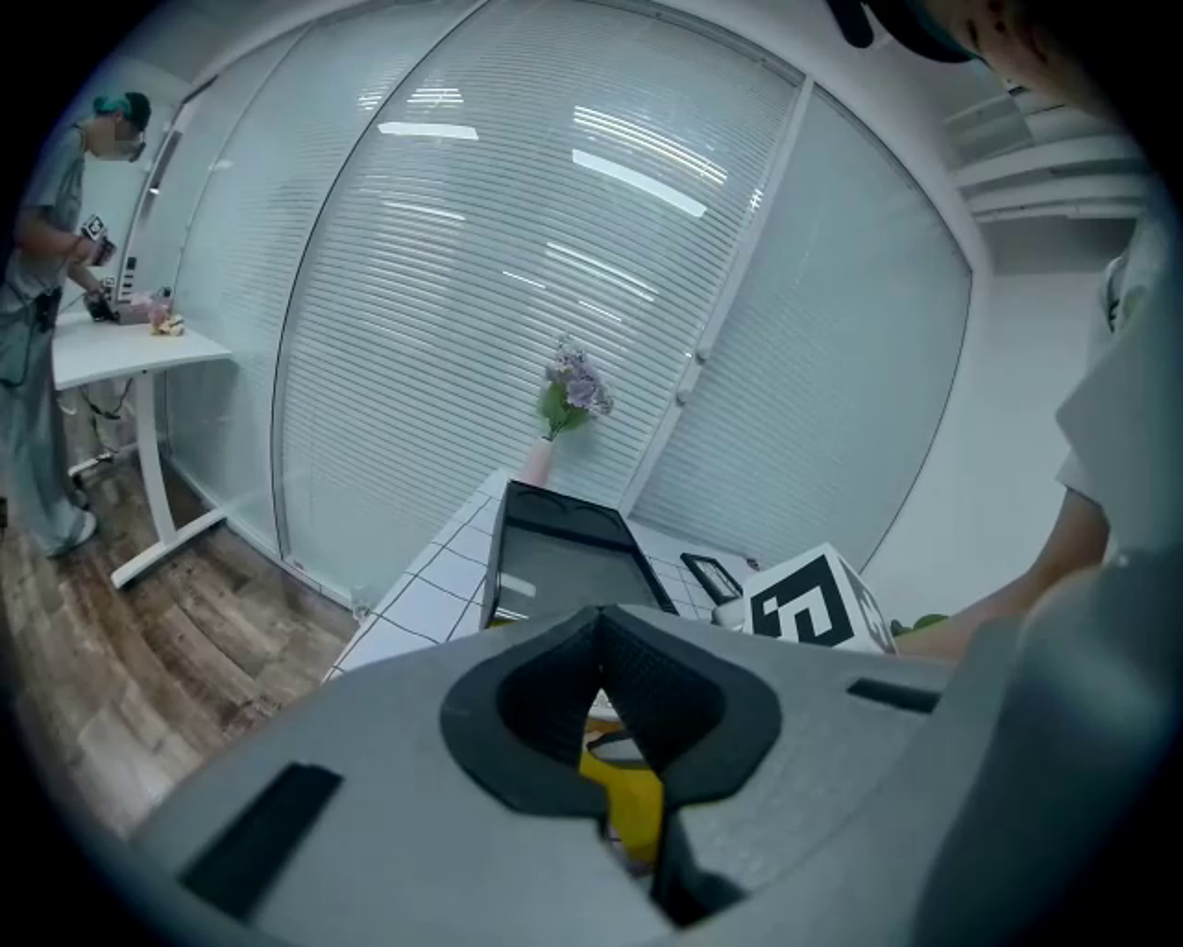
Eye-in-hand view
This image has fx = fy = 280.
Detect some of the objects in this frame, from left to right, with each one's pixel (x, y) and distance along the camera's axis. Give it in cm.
1. white desk: [439, 598]; 26.5 cm
2. pink vase: [536, 468]; 56.8 cm
3. black tray: [551, 552]; 33.3 cm
4. green object: [553, 407]; 52.1 cm
5. purple flower bouquet: [573, 393]; 46.3 cm

